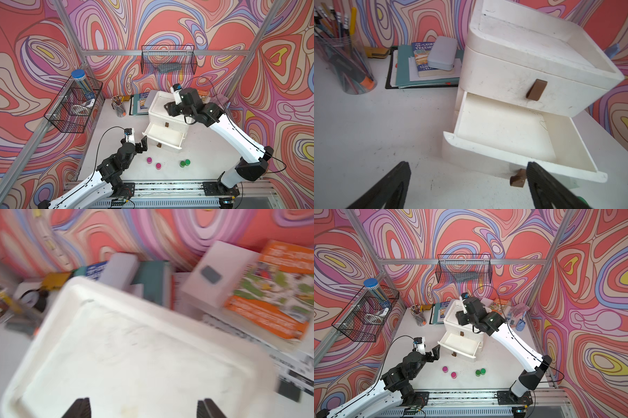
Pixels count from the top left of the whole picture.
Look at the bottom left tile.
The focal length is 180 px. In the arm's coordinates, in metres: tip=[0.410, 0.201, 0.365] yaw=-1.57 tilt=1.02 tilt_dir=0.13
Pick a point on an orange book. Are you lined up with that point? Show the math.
Orange book: pixel (288, 291)
Spot straight below the gripper: (170, 417)
Offset right in the picture ≈ 0.220 m
Offset up in the picture ≈ 0.193 m
Picture right, in the arm's axes = (cos(yaw), sin(yaw)) = (cos(-1.57), sin(-1.57)) = (0.001, -1.000)
Picture up, in the arm's axes = (-sin(yaw), cos(yaw)) = (1.000, 0.001)
Move = offset right * picture right + offset up * picture up = 0.220 * (0.001, -1.000) + 0.193 * (1.000, 0.001) = (0.193, -0.220) m
Target = tip + move = (0.410, 0.201) + (0.193, -0.220) = (0.603, -0.019) m
Length of the move = sqrt(0.193^2 + (-0.220)^2) = 0.293 m
Lined up (within 0.02 m)? 0.293 >= 0.02, so no
